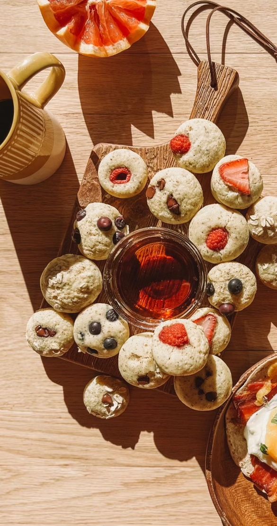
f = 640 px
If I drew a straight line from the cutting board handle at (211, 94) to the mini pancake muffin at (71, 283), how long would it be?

approximately 197 mm

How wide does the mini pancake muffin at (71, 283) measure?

approximately 50 mm

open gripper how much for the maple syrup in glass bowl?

approximately 87 mm

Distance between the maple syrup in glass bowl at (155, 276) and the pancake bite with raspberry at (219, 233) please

approximately 69 mm

